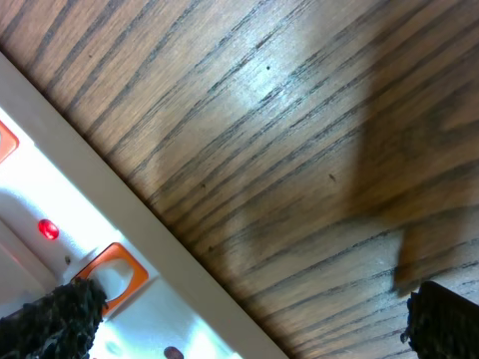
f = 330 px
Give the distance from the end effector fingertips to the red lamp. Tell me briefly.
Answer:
The gap from the gripper tips to the red lamp is around 6.6 cm.
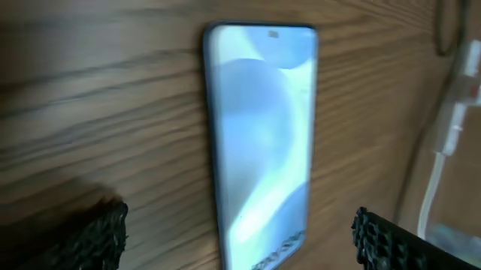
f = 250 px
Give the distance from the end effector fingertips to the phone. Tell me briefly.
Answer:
The gap from the gripper tips to the phone is around 5.0 cm.
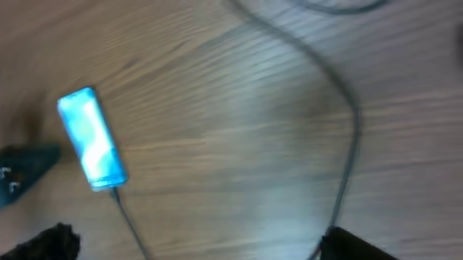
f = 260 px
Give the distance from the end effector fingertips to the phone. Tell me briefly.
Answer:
The gap from the gripper tips to the phone is around 36.8 cm.
